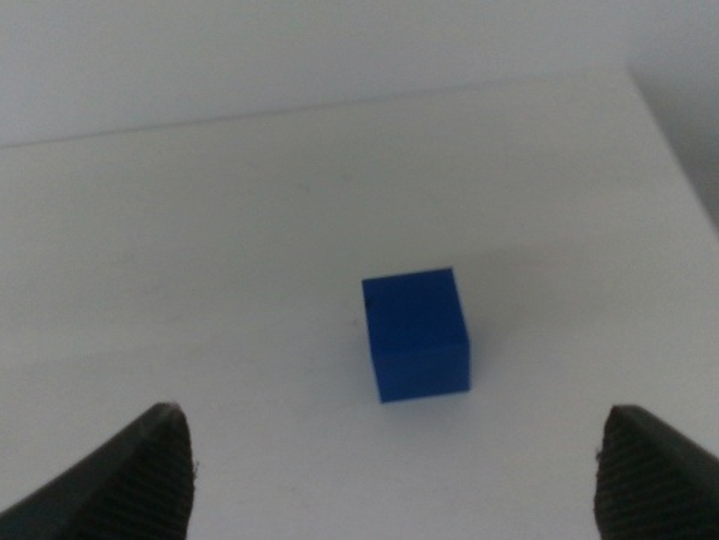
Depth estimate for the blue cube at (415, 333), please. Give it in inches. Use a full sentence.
From the viewpoint of this photo, the blue cube at (415, 333) is 13.4 in away.
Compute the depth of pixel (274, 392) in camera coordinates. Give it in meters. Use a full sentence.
From where the picture was taken, pixel (274, 392) is about 0.388 m away.
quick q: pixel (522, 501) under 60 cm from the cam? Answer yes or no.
yes
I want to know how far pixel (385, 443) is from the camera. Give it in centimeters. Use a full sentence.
Along the camera's viewing axis, pixel (385, 443) is 36.0 cm out.
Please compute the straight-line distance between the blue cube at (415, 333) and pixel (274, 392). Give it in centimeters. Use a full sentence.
The segment joining the blue cube at (415, 333) and pixel (274, 392) has a length of 9.8 cm.
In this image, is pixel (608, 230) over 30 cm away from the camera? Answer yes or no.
yes
